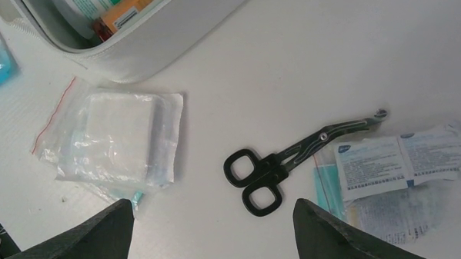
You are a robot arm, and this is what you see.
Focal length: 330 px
1. Left/right offset of the white plastic bottle at (83, 0) with respect to the end effector, in cm? No need to be exact. Positive means left.
+11
2. Report the distance the white plastic bottle at (83, 0) lies ahead of the fingertips along the gripper's heading. I need it in cm. No need to be exact.
20
